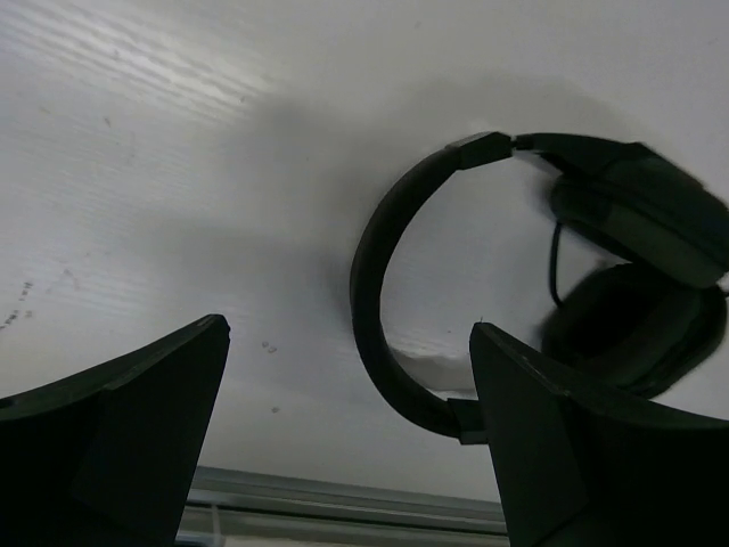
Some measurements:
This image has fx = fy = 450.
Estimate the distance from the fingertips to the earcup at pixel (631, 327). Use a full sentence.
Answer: The distance from the fingertips to the earcup at pixel (631, 327) is 16.6 centimetres.
